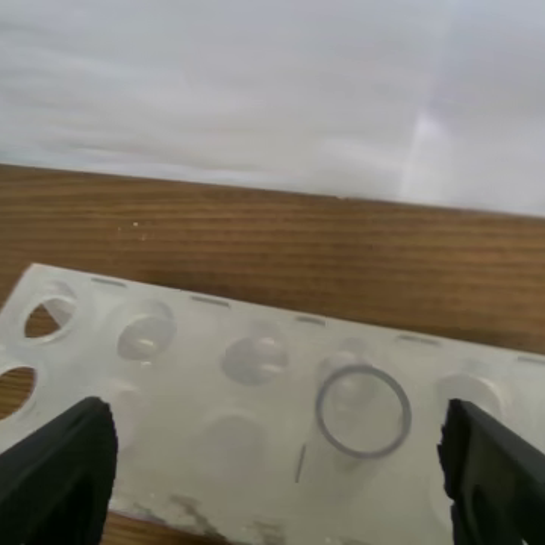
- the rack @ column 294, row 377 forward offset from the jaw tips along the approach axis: 3.1 centimetres.
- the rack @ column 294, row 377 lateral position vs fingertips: Right: 0.4 centimetres.
